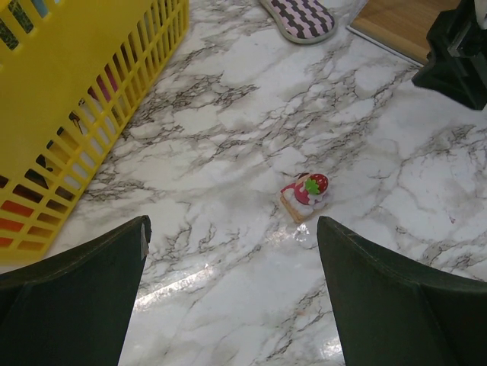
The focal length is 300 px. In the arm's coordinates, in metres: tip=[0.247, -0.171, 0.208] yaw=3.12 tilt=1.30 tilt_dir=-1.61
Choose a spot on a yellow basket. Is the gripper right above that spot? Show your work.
Yellow basket: at (91, 91)
Spot straight below the gripper: (230, 276)
Error right in the picture ≈ -0.140 m
Error up in the picture ≈ 0.160 m
Picture right, in the arm's axes = (cos(yaw), sin(yaw)) = (cos(3.12), sin(3.12)) = (-1.000, 0.022)
Picture up, in the arm's axes = (-sin(yaw), cos(yaw)) = (-0.022, -1.000)
Move = error right × picture right + error up × picture up = -0.140 × (-1.000, 0.022) + 0.160 × (-0.022, -1.000) = (0.136, -0.163) m
Goal = tip + move = (0.247, -0.171) + (0.136, -0.163) = (0.383, -0.334) m
Length of the move = √(0.136² + (-0.163)²) = 0.212 m
Lined up (within 0.02 m)? 0.212 ≥ 0.02, so no
